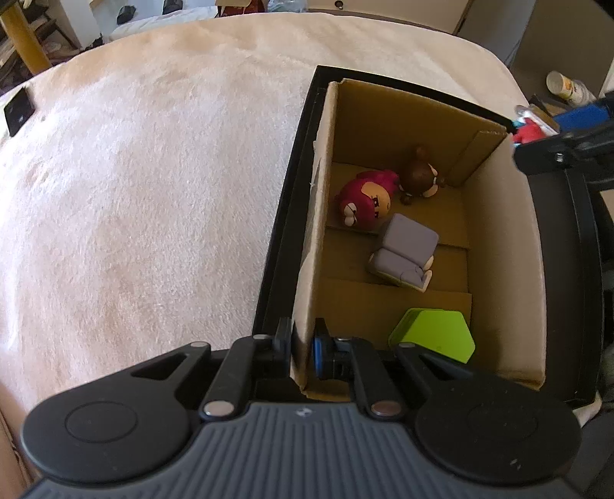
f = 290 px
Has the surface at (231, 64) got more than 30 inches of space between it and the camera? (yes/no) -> No.
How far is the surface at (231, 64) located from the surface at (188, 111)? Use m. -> About 0.103 metres apart.
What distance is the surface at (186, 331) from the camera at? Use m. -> Close to 0.205 metres.
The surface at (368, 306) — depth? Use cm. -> That's 20.9 centimetres.
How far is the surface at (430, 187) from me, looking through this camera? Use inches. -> Roughly 8.9 inches.
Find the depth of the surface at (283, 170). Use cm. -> 25.9 centimetres or so.
